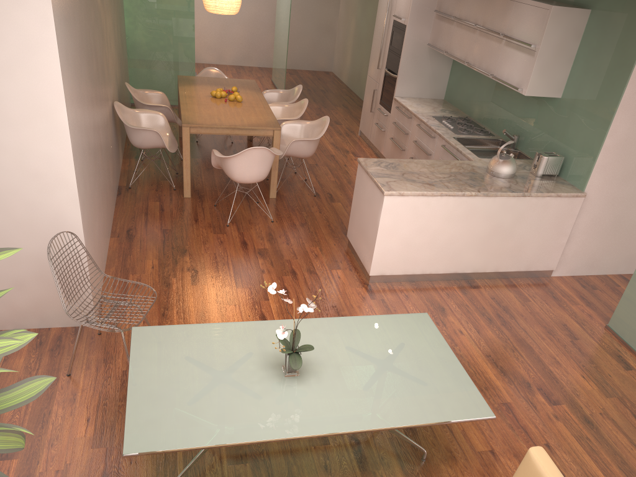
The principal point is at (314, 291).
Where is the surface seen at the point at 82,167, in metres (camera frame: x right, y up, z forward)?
(-1.56, 0.84, 3.69)

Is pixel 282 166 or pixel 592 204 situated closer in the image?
pixel 592 204

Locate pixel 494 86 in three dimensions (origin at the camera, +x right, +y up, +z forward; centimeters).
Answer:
(204, 232, 619)

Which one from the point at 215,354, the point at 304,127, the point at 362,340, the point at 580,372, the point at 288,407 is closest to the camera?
the point at 288,407

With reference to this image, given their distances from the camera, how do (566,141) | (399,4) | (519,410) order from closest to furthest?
(519,410)
(566,141)
(399,4)

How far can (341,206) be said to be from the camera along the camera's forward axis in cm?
627

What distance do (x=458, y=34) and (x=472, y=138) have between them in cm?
125

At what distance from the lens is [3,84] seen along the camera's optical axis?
3030mm

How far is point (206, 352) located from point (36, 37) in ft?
6.31

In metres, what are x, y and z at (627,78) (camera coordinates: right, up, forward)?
(2.52, 1.71, 4.39)

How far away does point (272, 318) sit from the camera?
433 centimetres

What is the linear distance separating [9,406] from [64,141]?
238 cm

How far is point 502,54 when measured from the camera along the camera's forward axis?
5381 millimetres

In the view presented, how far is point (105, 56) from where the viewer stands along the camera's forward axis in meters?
5.27

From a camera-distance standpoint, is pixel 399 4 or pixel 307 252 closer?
pixel 307 252

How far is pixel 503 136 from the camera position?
6059mm

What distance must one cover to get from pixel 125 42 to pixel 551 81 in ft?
19.6

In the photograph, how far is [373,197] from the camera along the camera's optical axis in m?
4.70

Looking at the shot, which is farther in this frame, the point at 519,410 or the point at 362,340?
the point at 519,410

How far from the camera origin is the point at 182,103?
243 inches

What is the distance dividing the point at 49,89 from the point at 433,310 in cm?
324

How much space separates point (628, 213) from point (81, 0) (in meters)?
4.99

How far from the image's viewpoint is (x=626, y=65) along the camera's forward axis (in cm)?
440
